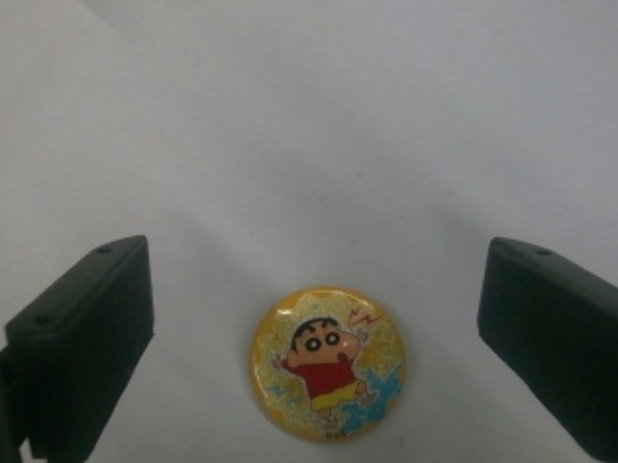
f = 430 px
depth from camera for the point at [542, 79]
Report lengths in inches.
roughly 6.1in
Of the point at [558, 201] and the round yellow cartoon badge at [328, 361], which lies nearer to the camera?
the round yellow cartoon badge at [328, 361]
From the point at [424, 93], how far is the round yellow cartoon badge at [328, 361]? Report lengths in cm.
roughly 9.5cm
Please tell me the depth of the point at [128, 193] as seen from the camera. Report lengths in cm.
roughly 13.3cm
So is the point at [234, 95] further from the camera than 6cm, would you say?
yes
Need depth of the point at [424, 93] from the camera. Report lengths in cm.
roughly 14.9cm
